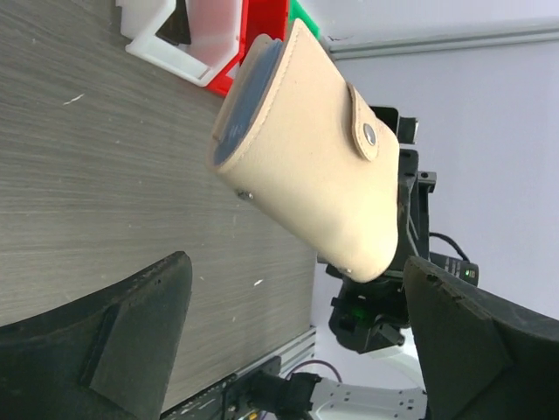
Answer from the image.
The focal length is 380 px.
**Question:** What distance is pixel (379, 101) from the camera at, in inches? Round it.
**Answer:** Estimated at 37 inches.

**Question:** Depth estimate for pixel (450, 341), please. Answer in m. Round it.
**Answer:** Roughly 0.10 meters.

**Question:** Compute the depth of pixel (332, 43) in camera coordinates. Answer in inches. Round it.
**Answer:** 38 inches from the camera.

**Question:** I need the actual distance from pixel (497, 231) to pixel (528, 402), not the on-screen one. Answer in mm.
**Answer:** They're about 862 millimeters apart.

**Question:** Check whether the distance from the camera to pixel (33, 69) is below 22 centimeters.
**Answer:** No

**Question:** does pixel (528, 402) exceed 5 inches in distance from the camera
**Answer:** No

